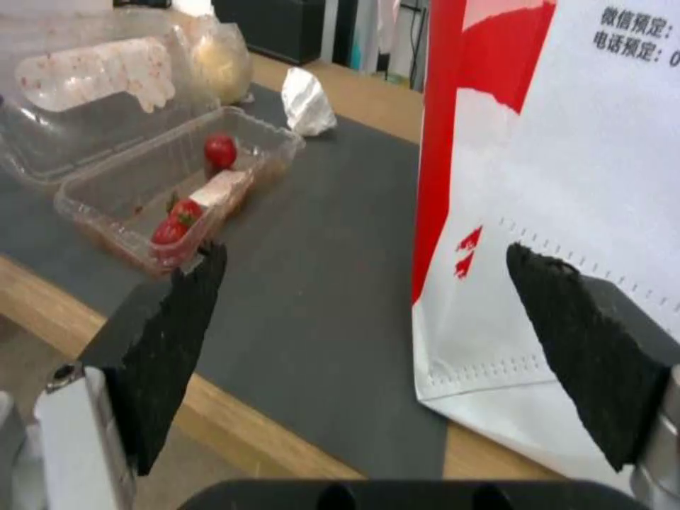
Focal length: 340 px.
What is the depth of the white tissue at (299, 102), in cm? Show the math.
Real size ≈ 5.1 cm
Opposite edges: (284, 109), (324, 93)
Apparent size = √((324 - 284)² + (109 - 93)²) = 43 px
Depth = focal length · real size / apparent size = 340 · 5.1 / 43 = 40.3 cm
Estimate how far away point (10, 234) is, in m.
0.228
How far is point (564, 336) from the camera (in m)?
0.096
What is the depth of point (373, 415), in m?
0.197
